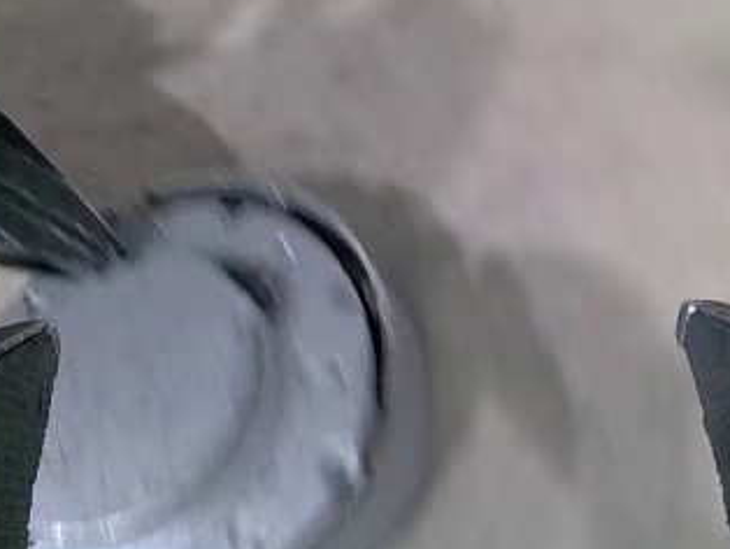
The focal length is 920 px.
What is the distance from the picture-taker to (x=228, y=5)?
0.862 ft

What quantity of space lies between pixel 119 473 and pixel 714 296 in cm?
11.3

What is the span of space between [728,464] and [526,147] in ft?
0.393

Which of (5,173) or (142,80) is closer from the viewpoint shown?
(5,173)

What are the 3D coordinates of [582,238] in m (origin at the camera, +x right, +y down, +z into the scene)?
(0.044, -0.007, 0.192)

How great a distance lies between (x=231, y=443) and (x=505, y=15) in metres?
0.134

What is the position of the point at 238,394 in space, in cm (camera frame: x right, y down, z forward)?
(-2.0, 1.9, 14.3)

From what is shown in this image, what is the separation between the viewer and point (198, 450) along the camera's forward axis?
0.456 ft

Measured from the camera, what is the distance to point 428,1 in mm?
236

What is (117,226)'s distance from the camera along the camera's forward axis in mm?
169

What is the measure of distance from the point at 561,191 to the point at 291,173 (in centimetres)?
6.5

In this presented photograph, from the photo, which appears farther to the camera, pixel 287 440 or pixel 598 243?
pixel 598 243

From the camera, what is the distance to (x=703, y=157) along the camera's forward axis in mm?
191

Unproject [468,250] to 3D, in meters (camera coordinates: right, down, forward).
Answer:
(0.022, -0.005, 0.198)

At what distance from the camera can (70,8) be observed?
28.8 centimetres

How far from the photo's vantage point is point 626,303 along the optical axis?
7.20 inches

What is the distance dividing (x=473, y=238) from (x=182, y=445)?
8.6cm

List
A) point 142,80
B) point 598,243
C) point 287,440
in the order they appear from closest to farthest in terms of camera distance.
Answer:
point 287,440, point 598,243, point 142,80

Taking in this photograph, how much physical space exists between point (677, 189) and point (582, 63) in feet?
0.131

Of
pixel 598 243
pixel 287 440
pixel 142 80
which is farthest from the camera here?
pixel 142 80

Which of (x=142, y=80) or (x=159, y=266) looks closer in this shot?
(x=159, y=266)

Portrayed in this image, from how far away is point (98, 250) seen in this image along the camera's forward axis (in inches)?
6.17

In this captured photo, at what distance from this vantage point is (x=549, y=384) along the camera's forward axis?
179 mm
